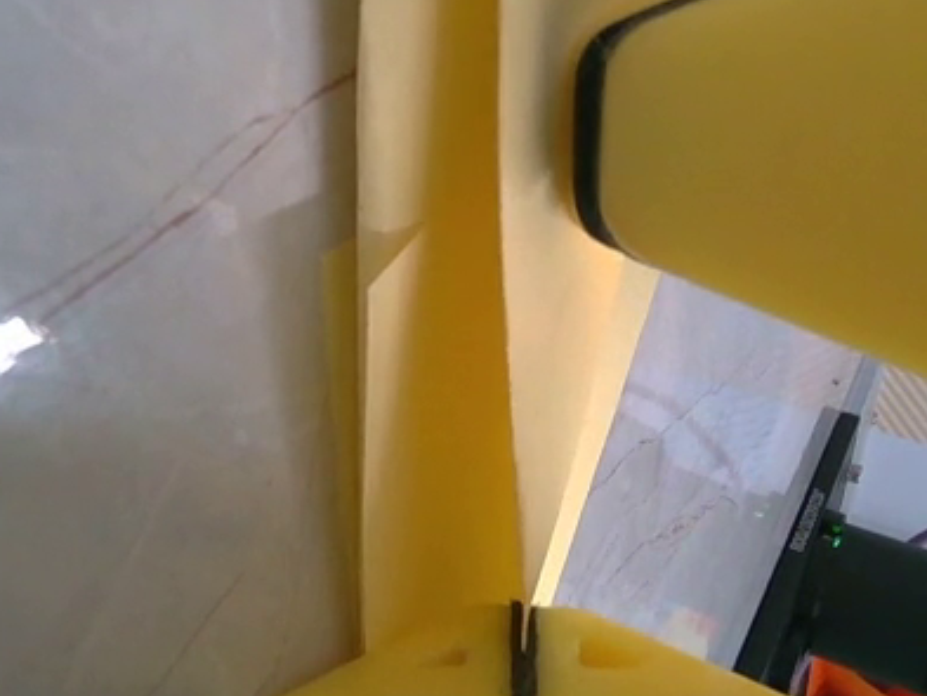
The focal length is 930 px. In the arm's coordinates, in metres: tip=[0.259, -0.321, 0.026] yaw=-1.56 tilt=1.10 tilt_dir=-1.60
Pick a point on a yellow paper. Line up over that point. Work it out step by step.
Yellow paper: at (449, 211)
Spot straight below the gripper: (435, 624)
Error right in the image ≈ 0.001 m
Error up in the image ≈ 0.047 m
Image right, in the arm's axes = (cos(yaw), sin(yaw)) = (cos(-1.56), sin(-1.56)) = (0.011, -1.000)
Image up, in the arm's axes = (-sin(yaw), cos(yaw)) = (1.000, 0.011)
Move = error right · image right + error up · image up = 0.001 · (0.011, -1.000) + 0.047 · (1.000, 0.011) = (0.047, 0.000) m
Target = tip + move = (0.259, -0.321) + (0.047, 0.000) = (0.306, -0.321) m
Length of the move = √(0.047² + 0.000²) = 0.047 m
Lined up to begin with (within 0.02 m)? 0.047 ≥ 0.02, so no
